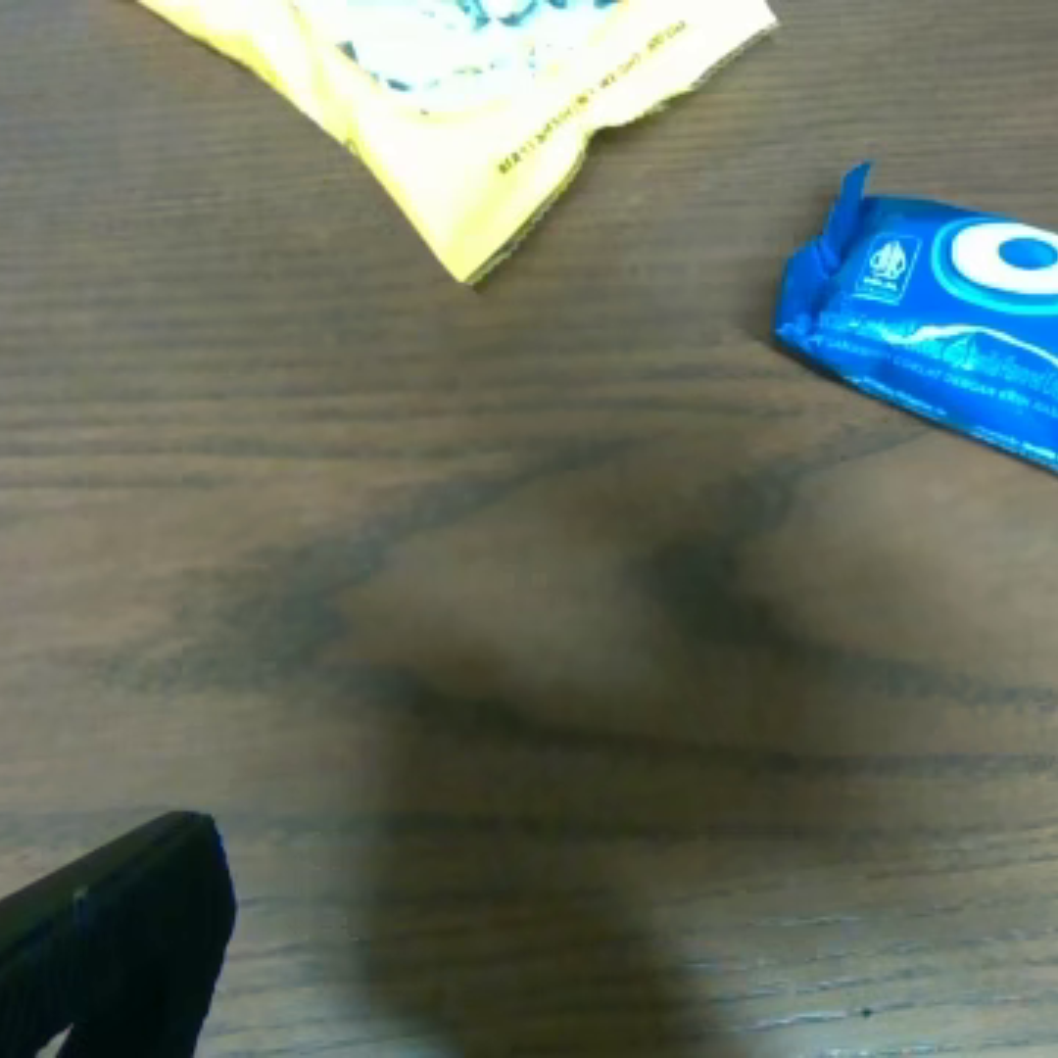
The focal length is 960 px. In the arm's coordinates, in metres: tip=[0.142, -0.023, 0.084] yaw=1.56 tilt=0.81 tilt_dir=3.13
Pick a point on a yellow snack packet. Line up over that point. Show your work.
Yellow snack packet: pixel (465, 89)
Going straight down, the gripper lands at: (648, 877)
Offset right in the picture ≈ -0.046 m
Offset up in the picture ≈ 0.171 m
Picture right, in the arm's axes = (cos(yaw), sin(yaw)) = (cos(1.56), sin(1.56)) = (0.011, 1.000)
Picture up, in the arm's axes = (-sin(yaw), cos(yaw)) = (-1.000, 0.011)
Move = offset right * picture right + offset up * picture up = -0.046 * (0.011, 1.000) + 0.171 * (-1.000, 0.011) = (-0.172, -0.044) m
New position = tip + move = (0.142, -0.023) + (-0.172, -0.044) = (-0.030, -0.067) m
Distance to move = sqrt((-0.172)^2 + (-0.044)^2) = 0.178 m
Lined up already (within 0.02 m)? 0.178 >= 0.02, so no
